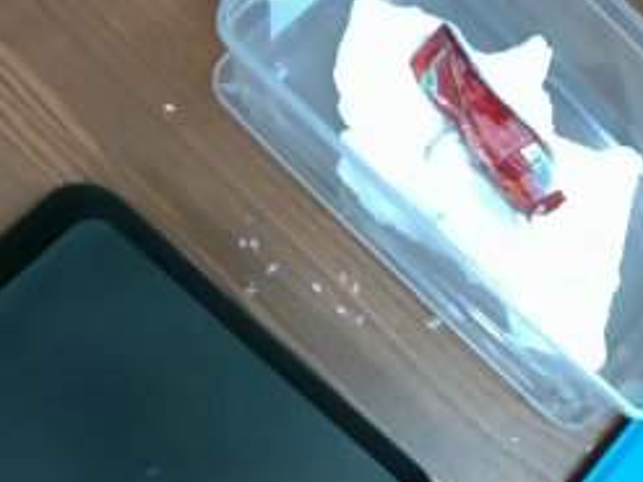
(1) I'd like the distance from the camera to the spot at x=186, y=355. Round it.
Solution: 50cm
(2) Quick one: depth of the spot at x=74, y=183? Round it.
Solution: 52cm
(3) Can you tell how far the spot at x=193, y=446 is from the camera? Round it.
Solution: 49cm
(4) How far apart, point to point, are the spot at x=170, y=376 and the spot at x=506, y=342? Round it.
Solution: 20cm
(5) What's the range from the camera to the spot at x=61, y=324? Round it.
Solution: 50cm
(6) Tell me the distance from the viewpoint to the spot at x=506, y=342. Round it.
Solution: 52cm
